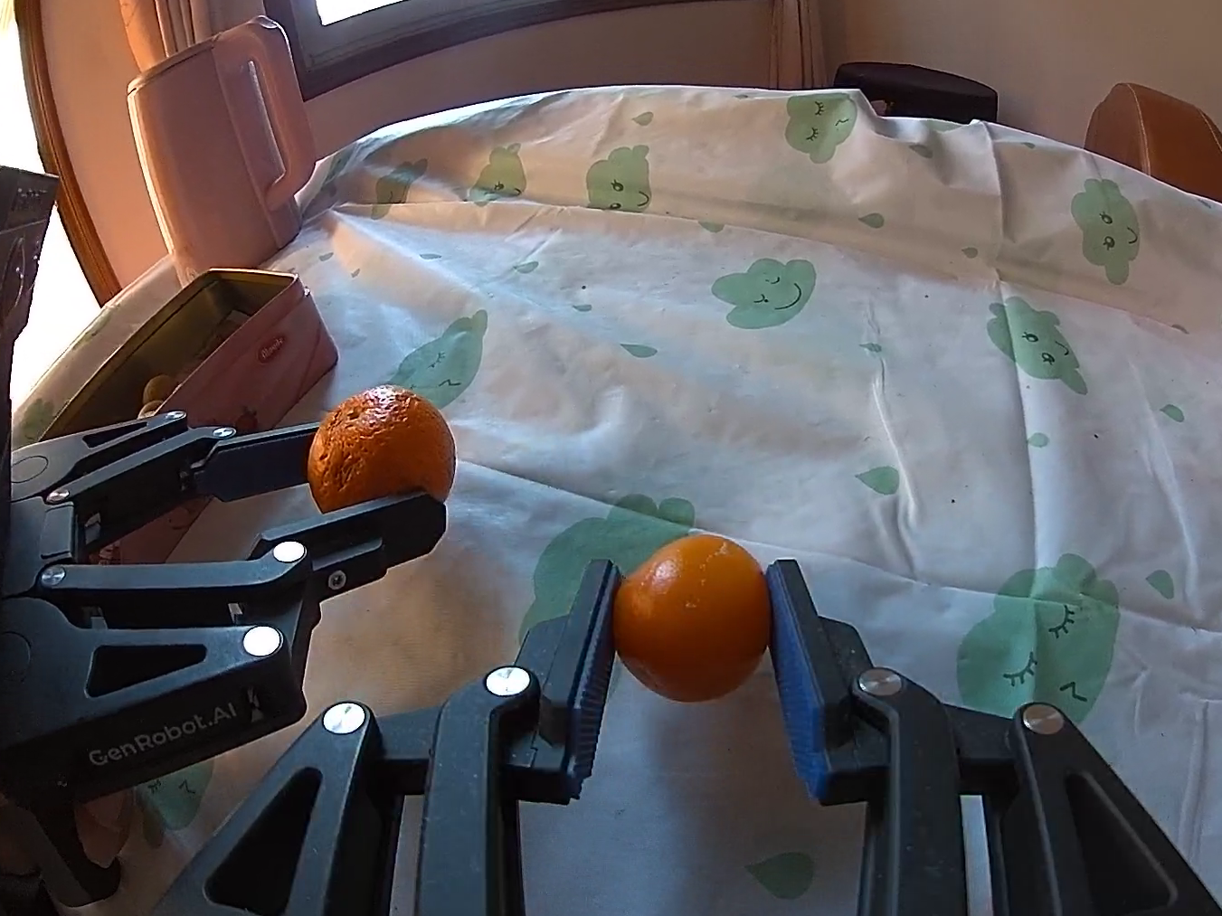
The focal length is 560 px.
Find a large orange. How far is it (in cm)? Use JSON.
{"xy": [693, 614], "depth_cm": 10.1}
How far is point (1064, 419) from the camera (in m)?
0.17
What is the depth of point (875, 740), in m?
0.07
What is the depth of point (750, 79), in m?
1.84
